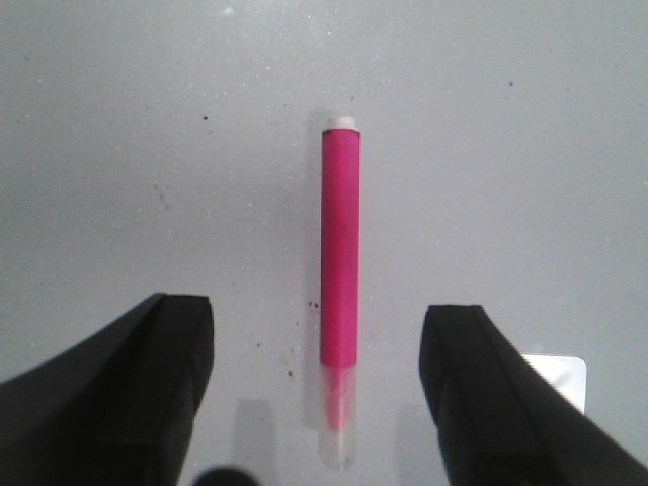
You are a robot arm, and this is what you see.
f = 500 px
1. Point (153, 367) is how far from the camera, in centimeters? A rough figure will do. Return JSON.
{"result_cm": 9}
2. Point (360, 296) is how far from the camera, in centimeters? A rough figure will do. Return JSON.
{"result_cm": 21}
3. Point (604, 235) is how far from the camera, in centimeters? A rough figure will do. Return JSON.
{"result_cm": 21}
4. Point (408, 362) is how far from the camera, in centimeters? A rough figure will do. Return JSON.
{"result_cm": 21}
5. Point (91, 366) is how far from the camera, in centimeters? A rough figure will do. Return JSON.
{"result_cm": 8}
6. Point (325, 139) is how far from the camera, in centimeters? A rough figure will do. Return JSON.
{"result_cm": 20}
